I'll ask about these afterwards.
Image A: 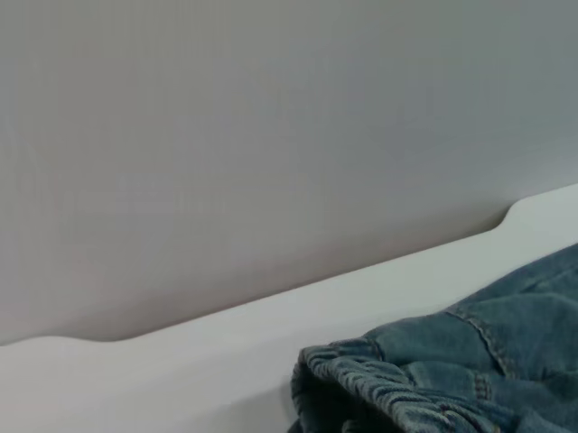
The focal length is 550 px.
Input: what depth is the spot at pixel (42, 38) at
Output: 25.4cm
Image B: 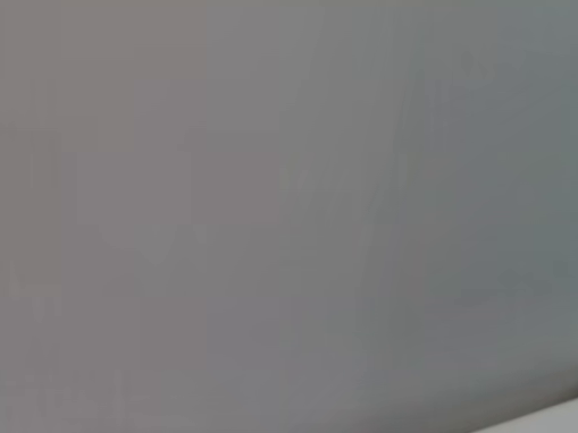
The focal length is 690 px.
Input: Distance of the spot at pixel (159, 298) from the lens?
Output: 33.5cm
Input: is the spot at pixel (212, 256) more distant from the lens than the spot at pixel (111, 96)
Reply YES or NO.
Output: YES
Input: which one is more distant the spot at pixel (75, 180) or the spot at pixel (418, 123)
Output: The spot at pixel (418, 123)
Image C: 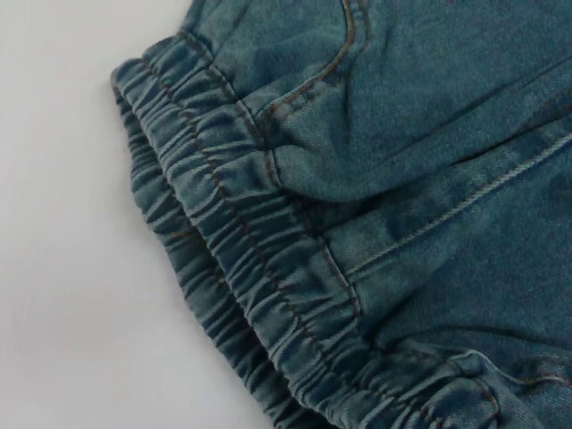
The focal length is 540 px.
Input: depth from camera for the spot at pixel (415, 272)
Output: 20.8cm
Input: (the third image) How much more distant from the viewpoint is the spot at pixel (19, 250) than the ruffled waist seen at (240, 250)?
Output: 3.5cm
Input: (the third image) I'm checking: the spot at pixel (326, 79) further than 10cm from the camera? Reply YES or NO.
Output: YES
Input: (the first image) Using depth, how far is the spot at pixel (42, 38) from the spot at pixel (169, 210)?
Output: 12.2cm
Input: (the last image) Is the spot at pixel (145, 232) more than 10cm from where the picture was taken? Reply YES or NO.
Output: YES
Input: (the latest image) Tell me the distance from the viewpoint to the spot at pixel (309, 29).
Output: 23.6cm
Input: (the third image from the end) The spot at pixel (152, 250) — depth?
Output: 35.1cm
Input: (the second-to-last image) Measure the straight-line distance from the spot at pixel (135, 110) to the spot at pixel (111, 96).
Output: 1.2cm
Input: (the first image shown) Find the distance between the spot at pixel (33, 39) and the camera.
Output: 25.2cm
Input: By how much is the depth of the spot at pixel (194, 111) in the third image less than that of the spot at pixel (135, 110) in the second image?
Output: 7.7cm
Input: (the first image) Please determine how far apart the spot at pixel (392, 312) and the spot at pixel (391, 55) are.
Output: 17.4cm
